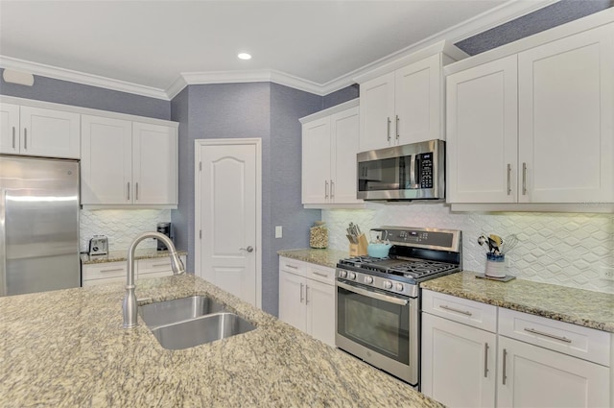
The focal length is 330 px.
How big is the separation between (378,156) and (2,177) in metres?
3.08

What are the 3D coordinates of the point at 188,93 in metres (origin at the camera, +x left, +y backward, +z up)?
(1.28, -3.51, 1.19)

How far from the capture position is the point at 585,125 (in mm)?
1712

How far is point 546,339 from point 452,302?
481mm

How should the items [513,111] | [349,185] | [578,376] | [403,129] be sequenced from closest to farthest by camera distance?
[578,376]
[513,111]
[403,129]
[349,185]

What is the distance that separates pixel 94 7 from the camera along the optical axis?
7.55ft

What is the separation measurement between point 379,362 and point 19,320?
208 cm

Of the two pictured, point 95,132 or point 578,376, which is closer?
point 578,376

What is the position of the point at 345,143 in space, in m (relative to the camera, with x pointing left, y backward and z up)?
(-0.38, -3.15, 0.58)

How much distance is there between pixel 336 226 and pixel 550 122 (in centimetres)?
221

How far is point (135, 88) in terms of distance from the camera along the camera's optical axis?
3762 millimetres

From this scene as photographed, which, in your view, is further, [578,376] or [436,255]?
[436,255]

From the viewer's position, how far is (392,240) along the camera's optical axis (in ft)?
9.48

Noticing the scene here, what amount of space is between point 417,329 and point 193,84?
3.17 meters

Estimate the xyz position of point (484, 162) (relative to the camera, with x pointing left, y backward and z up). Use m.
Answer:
(-1.15, -2.11, 0.27)

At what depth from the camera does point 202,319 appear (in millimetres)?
1537

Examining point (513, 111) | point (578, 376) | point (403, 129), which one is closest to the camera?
point (578, 376)

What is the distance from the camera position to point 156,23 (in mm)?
2518

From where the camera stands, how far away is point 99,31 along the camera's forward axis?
262cm

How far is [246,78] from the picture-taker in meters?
3.45

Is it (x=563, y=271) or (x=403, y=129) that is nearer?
(x=563, y=271)

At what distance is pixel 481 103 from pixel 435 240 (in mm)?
1084

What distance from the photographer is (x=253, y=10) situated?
92.7 inches
